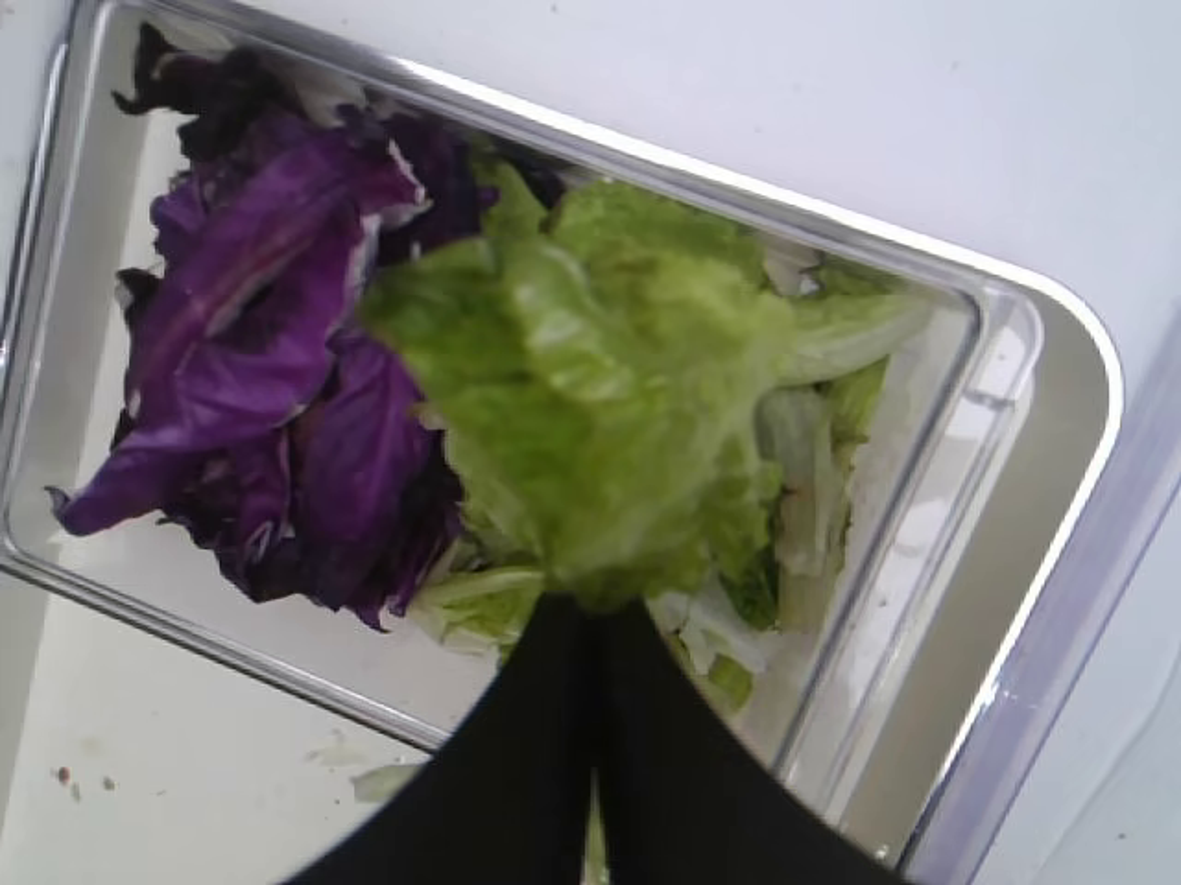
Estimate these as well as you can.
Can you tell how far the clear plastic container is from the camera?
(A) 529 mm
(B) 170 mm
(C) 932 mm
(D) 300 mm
(B) 170 mm
